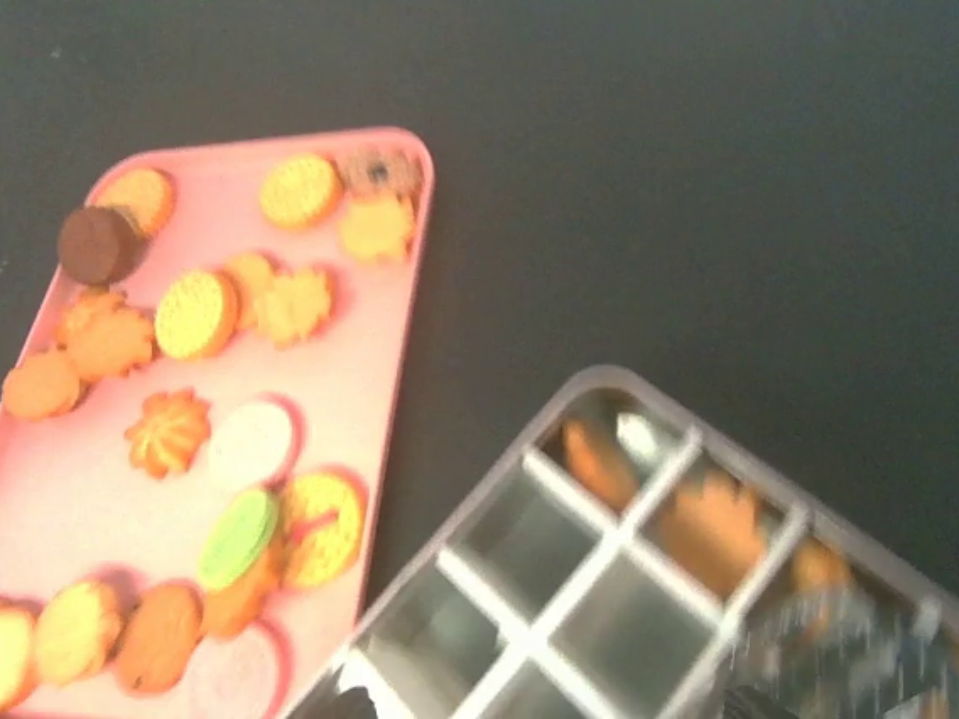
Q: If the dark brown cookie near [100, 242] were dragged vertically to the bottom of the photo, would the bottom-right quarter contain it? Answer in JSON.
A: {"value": "no"}
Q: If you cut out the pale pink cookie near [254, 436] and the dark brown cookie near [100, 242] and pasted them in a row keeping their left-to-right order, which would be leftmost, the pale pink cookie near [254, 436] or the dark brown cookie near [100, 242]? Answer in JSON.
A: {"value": "the dark brown cookie"}
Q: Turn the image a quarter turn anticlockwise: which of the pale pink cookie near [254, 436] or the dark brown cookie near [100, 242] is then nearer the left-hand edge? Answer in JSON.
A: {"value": "the dark brown cookie"}
